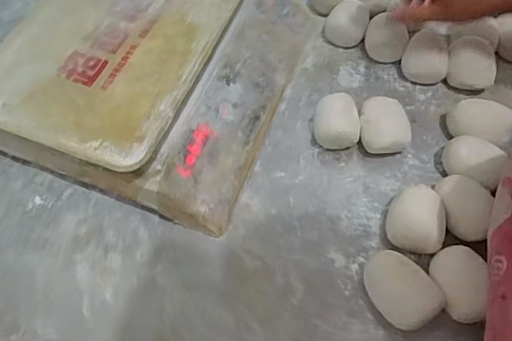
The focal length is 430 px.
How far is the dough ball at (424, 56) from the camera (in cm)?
51.7
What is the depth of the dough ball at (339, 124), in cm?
48.3
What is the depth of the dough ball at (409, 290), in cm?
38.7
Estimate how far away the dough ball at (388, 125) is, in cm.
47.9
